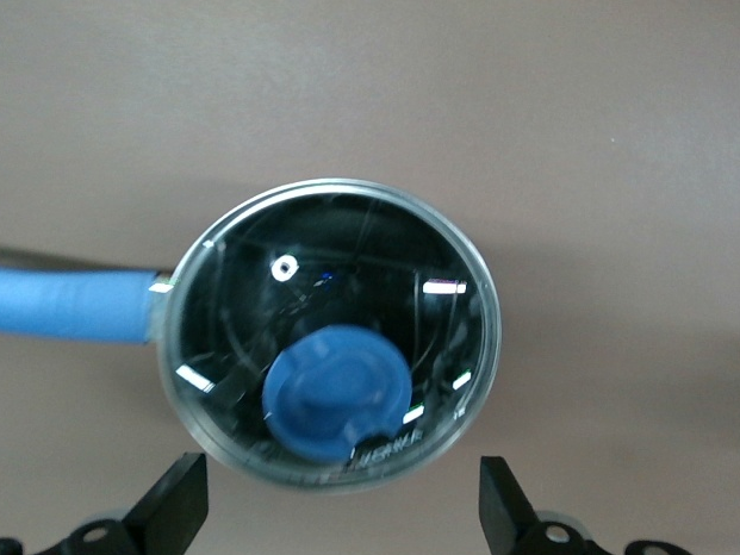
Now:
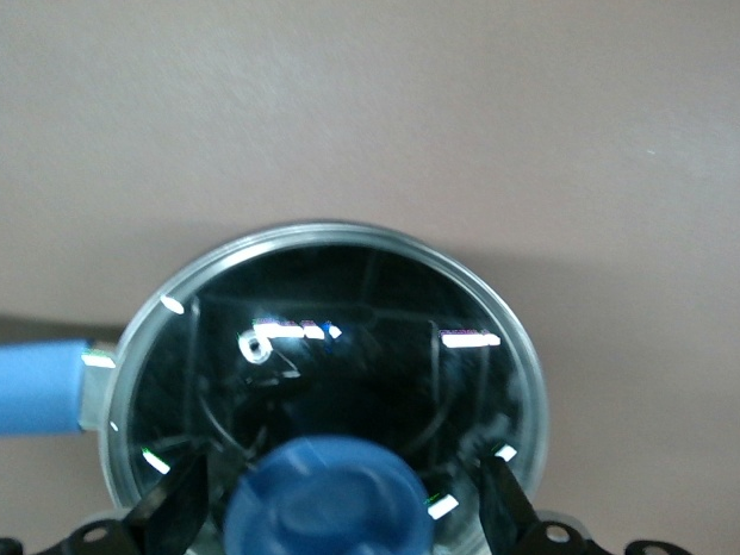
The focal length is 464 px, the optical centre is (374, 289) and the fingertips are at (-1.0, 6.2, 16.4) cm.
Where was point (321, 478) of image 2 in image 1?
[333, 357]
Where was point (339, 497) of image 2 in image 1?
[345, 374]
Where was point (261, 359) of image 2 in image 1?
[290, 277]
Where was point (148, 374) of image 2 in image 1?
[191, 300]
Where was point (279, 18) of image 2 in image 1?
[312, 15]
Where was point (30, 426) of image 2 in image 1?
[109, 338]
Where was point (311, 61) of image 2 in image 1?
[337, 52]
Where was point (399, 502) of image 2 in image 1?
[389, 381]
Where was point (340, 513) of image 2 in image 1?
[345, 388]
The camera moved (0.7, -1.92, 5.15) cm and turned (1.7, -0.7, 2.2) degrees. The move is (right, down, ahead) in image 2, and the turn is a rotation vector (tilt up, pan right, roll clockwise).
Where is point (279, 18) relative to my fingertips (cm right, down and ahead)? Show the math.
Same point in image 1: (312, 15)
Lens distortion: small
With the camera's turn undone = (312, 15) rotated by (-1.7, 0.7, -2.2) degrees = (309, 36)
Shift in x = 309 − 279 = 30 px
Pixels from centre = 309 − 374 = -65 px
Depth = (focal length × move right − pixels from centre × move ahead) / shift = (464 × 0.7 − (-65) × 5.15) / 30 = (324.8 − (-334.75)) / 30 = 659.55 / 30 = 22.0 cm
Right of the camera ≈ -4.6 cm
Down from the camera ≈ -13.0 cm
Offset = (right, down, depth) − fingertips = (-4.6, -13.0, 22.0) − (-1.0, 6.2, 16.4) = (-3.6, -19.2, 5.6) cm
Would closing now pinch that exact spot? no
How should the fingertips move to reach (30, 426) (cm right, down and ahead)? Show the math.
Same point in image 1: (109, 338)
Lens distortion: small
With the camera's turn undone = (109, 338) rotated by (-1.7, 0.7, -2.2) degrees = (118, 362)
Shift in x = 118 − 30 = 88 px
Pixels from centre = 118 − 374 = -256 px
Depth = (focal length × move right − pixels from centre × move ahead) / shift = (464 × 0.7 − (-256) × 5.15) / 88 = (324.8 − (-1318.4)) / 88 = 1643.2 / 88 = 18.7 cm
Right of the camera ≈ -14.1 cm
Down from the camera ≈ 5.6 cm
Offset = (right, down, depth) − fingertips = (-14.1, 5.6, 18.7) − (-1.0, 6.2, 16.4) = (-13.1, -0.6, 2.3) cm
Would closing now pinch that exact spot? no
